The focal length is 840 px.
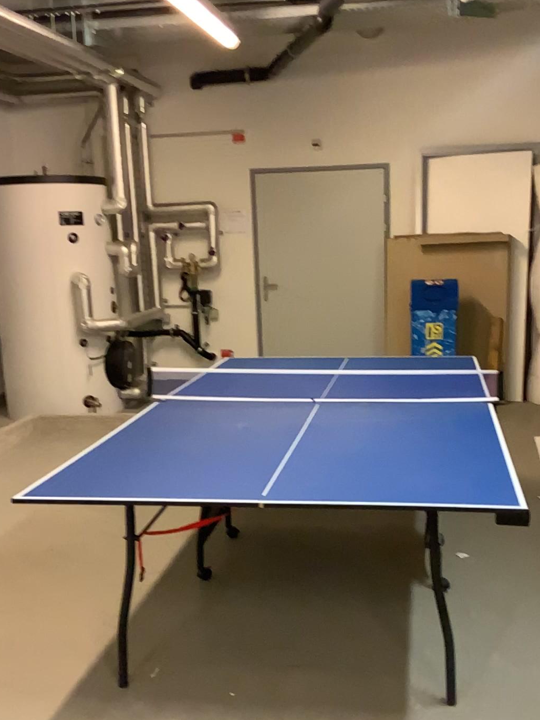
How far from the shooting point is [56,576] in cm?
379

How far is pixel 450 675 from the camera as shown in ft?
8.68

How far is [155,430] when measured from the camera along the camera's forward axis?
324 centimetres

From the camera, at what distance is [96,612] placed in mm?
3418

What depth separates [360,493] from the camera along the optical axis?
2.36 m

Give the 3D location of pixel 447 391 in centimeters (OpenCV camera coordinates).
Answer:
(78, 14, 365)

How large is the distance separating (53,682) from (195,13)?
3.68 m

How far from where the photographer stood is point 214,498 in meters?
2.39

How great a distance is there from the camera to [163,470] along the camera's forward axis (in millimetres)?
2706

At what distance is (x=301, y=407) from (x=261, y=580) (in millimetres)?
811

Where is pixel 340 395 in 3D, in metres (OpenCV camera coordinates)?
(0.31, 0.16, 3.67)

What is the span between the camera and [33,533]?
4357 millimetres

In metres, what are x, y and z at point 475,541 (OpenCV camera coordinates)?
(1.00, 0.88, 4.00)

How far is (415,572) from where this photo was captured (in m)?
3.69
